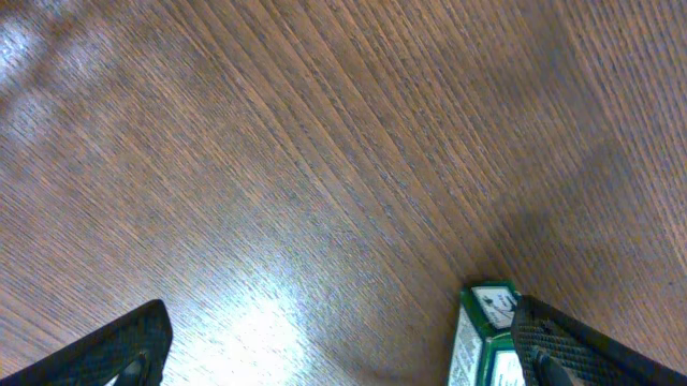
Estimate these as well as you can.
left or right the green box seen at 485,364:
Right.
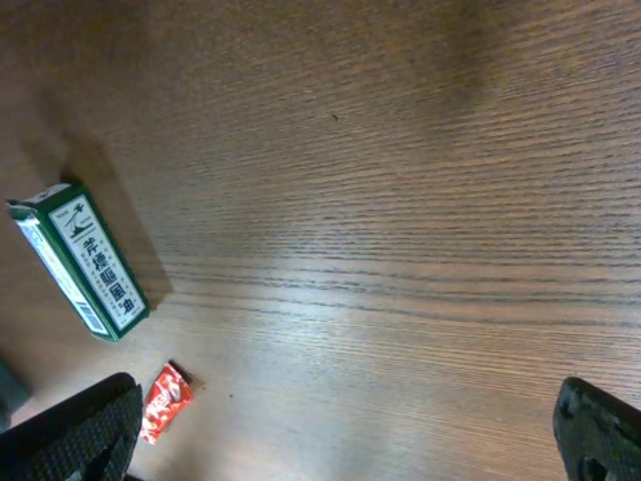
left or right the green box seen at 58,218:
Left.
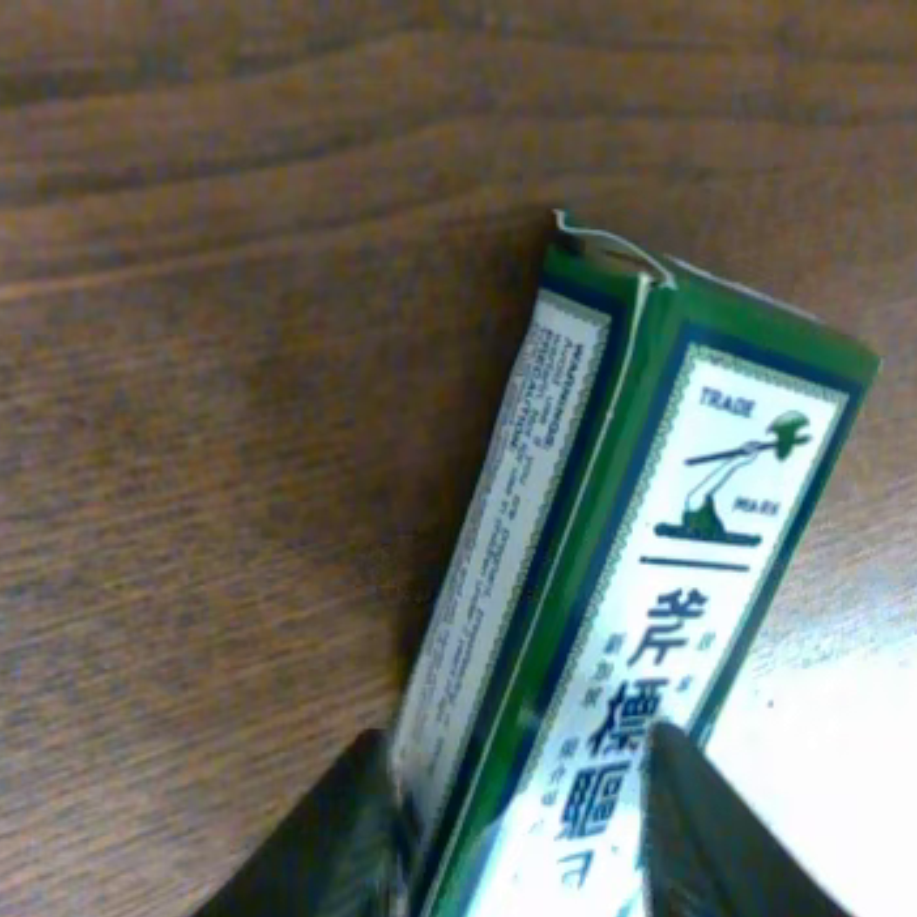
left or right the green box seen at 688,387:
Right.
